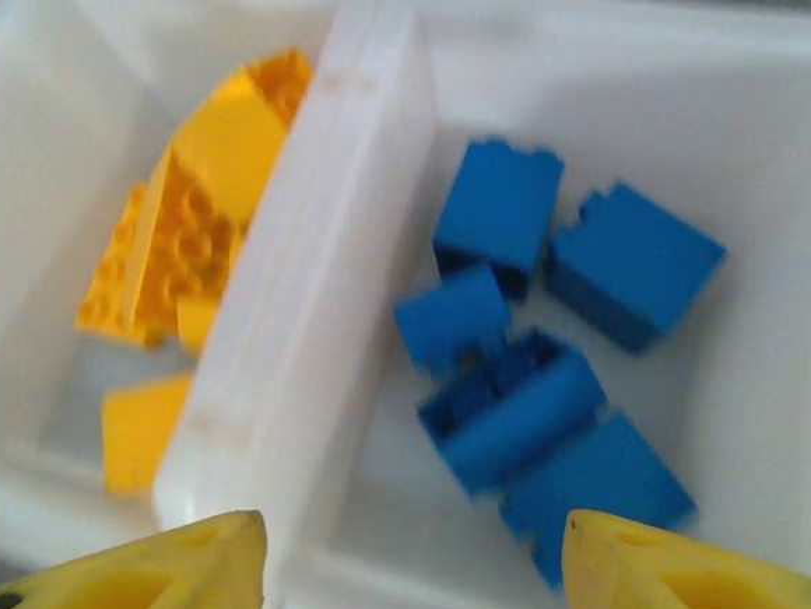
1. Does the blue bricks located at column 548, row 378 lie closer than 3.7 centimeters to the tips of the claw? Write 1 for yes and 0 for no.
0
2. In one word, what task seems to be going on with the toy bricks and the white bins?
Sorting
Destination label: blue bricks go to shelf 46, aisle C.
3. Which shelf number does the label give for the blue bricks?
Shelf 46
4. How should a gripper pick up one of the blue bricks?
Grip it by opposite sides
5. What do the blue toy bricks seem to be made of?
They seem to be made of hard plastic.
